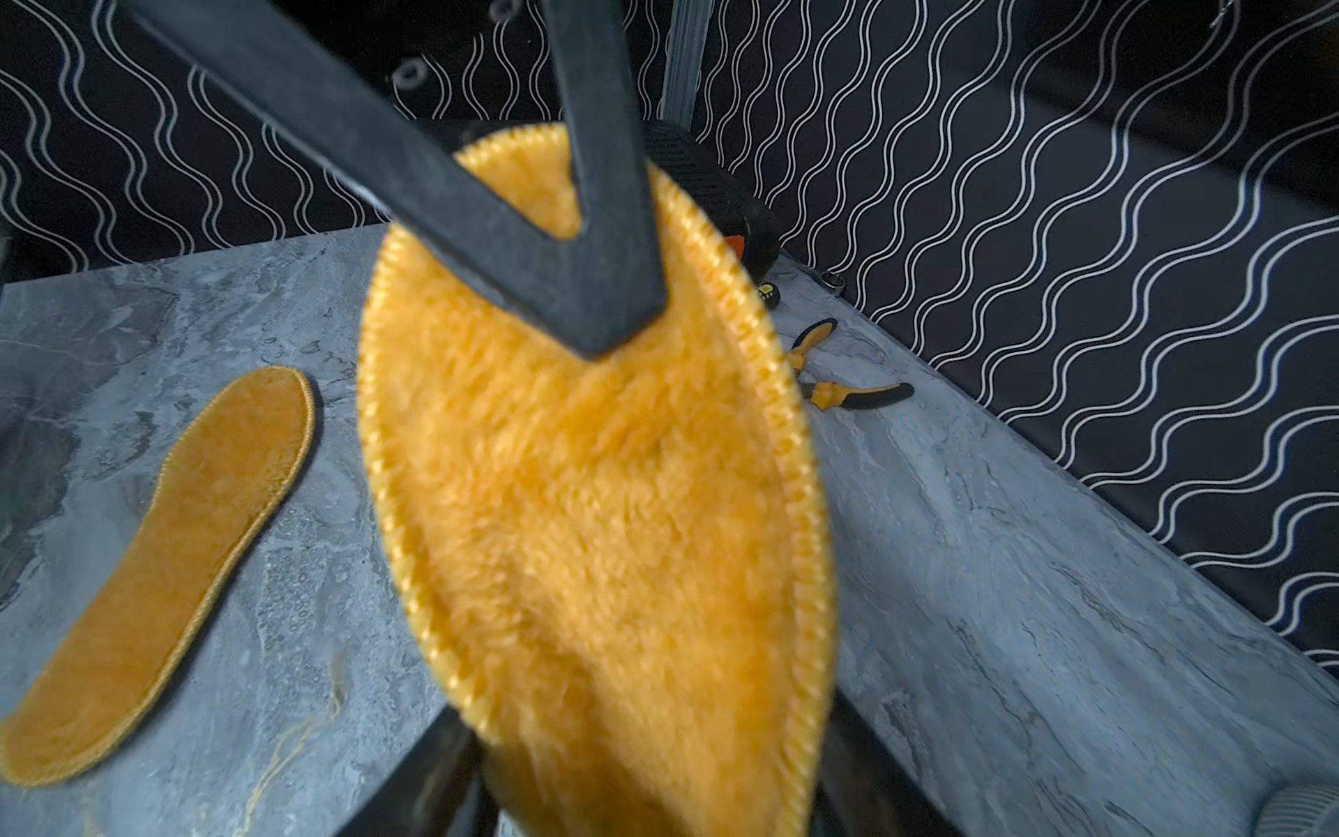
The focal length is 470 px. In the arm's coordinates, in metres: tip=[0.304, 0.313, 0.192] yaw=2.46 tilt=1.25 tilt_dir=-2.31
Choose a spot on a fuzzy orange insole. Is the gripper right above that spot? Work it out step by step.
Fuzzy orange insole: pixel (234, 460)
Going straight down, the gripper lands at: (652, 676)
Error right in the picture ≈ -0.244 m
Error up in the picture ≈ 0.158 m
Picture right, in the arm's axes = (cos(yaw), sin(yaw)) = (cos(2.46), sin(2.46)) = (-0.777, 0.630)
Picture up, in the arm's axes = (-sin(yaw), cos(yaw)) = (-0.630, -0.777)
Move = error right × picture right + error up × picture up = -0.244 × (-0.777, 0.630) + 0.158 × (-0.630, -0.777) = (0.090, -0.276) m
Goal = tip + move = (0.304, 0.313) + (0.090, -0.276) = (0.394, 0.037) m
Distance to move = √(0.090² + (-0.276)²) = 0.290 m
Lined up (within 0.02 m)? 0.290 ≥ 0.02, so no
